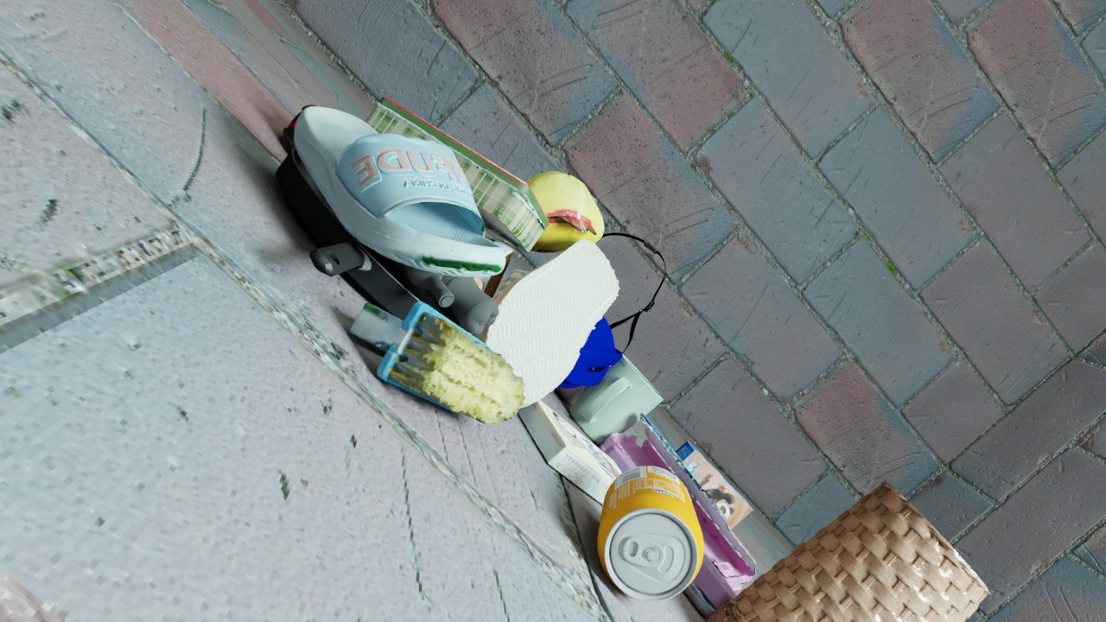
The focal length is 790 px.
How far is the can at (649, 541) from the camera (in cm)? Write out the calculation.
Opposite edges: (649, 465), (649, 600)
Real size parallel to the image plane ≈ 10.8 cm
Apparent size = 600 - 465 = 135 px
Depth = focal length * real size / apparent size = 790 * 10.8 / 135 = 63.2 cm
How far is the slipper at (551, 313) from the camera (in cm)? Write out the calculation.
Opposite edges: (489, 347), (614, 270)
Real size parallel to the image plane ≈ 15.2 cm
Apparent size = sqrt((614 - 489)^2 + (347 - 270)^2) = 147 px
Depth = focal length * real size / apparent size = 790 * 15.2 / 147 = 81.7 cm
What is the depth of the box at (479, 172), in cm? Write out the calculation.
Opposite edges: (380, 100), (544, 231)
Real size parallel to the image plane ≈ 22.5 cm
Apparent size = sqrt((544 - 380)^2 + (231 - 100)^2) = 210 px
Depth = focal length * real size / apparent size = 790 * 22.5 / 210 = 84.6 cm
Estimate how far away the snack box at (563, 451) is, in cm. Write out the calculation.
Opposite edges: (521, 408), (608, 487)
Real size parallel to the image plane ≈ 11.6 cm
Apparent size = sqrt((608 - 521)^2 + (487 - 408)^2) = 118 px
Depth = focal length * real size / apparent size = 790 * 11.6 / 118 = 77.7 cm
